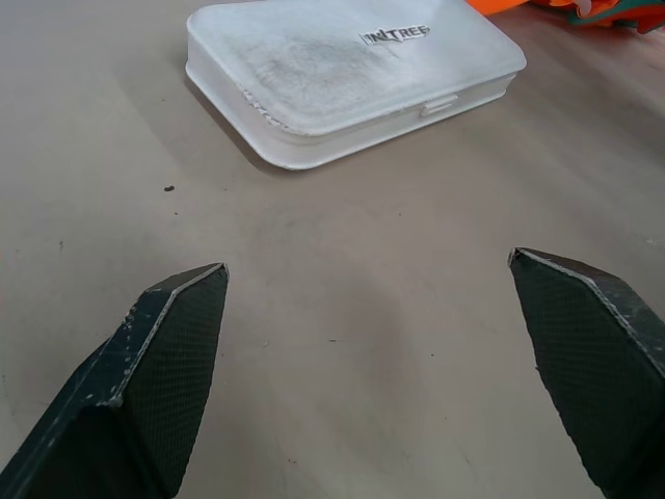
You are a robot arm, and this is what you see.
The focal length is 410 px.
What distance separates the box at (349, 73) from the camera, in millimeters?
185 mm.
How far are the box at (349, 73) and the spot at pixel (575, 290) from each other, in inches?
5.8 in.
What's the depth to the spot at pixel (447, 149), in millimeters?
221 mm.
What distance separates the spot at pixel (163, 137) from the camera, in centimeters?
17.5 cm.
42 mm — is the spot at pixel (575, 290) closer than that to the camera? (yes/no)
No.
